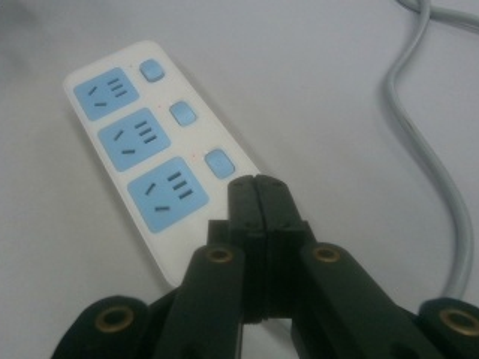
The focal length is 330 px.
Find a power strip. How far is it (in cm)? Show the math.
Location: (171, 154)
Edge pixels: (115, 184), (222, 126)
Apparent span = √((222 - 115)² + (184 - 126)²) = 122 px
Real span ≈ 6.9 cm
Depth = focal length · real span / apparent span = 330 · 6.9 / 122 = 18.7 cm
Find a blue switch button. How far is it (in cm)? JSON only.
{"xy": [217, 160], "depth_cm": 18.1}
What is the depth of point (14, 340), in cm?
17.0
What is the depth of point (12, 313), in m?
0.176
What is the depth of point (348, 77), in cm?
24.3
